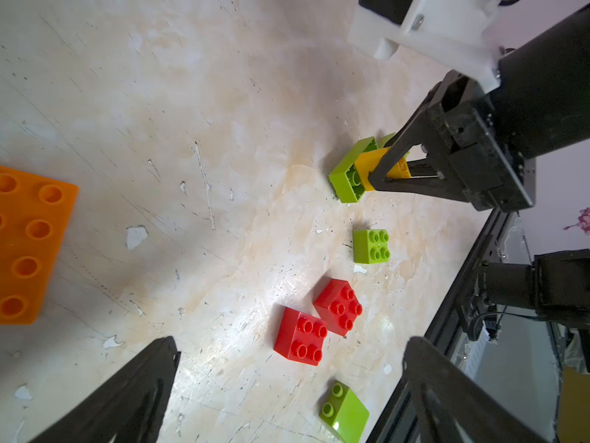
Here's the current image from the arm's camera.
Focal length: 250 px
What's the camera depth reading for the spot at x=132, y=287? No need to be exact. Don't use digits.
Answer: Fourteen centimetres
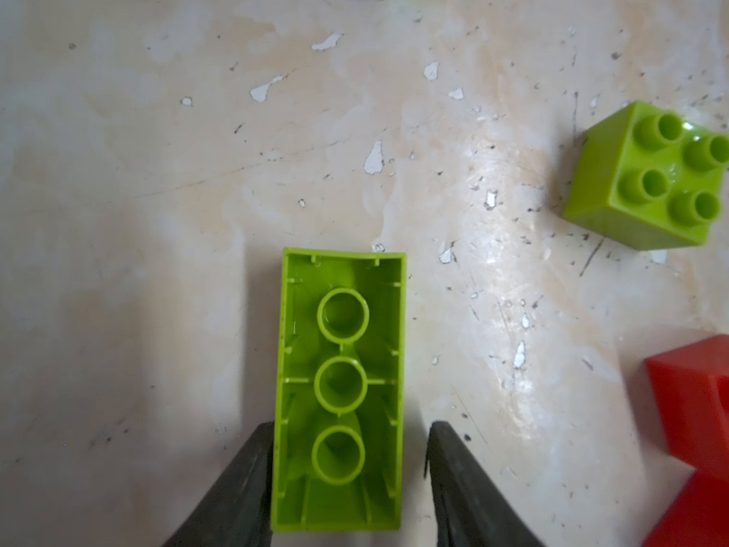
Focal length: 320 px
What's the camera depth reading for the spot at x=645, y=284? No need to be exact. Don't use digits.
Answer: Twelve centimetres
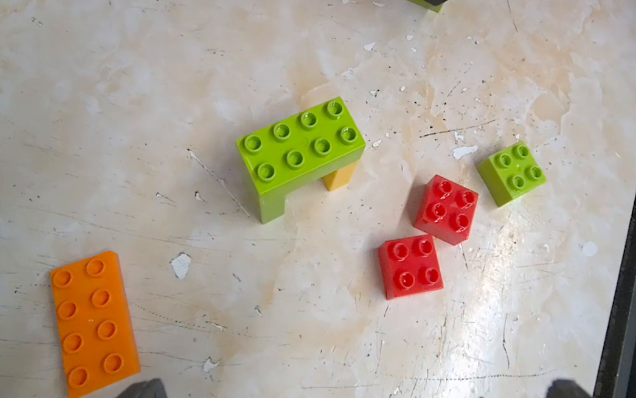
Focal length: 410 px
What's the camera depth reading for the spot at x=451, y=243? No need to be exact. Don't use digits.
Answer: Twenty-seven centimetres
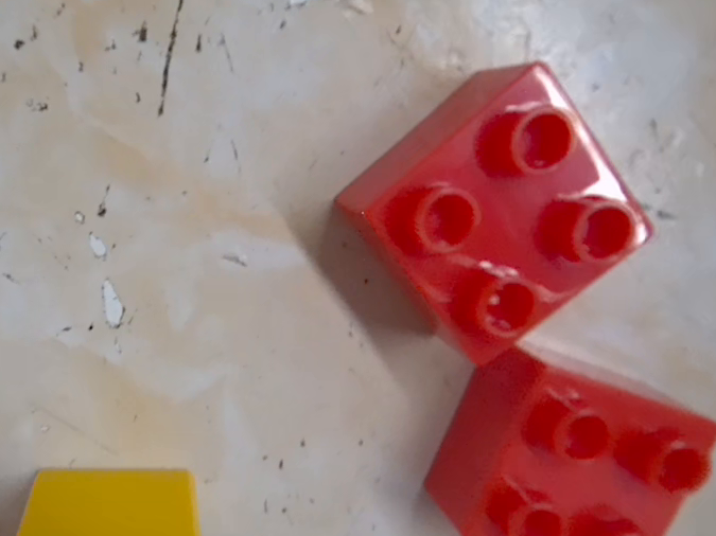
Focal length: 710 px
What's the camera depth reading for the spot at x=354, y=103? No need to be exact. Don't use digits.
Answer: Thirteen centimetres
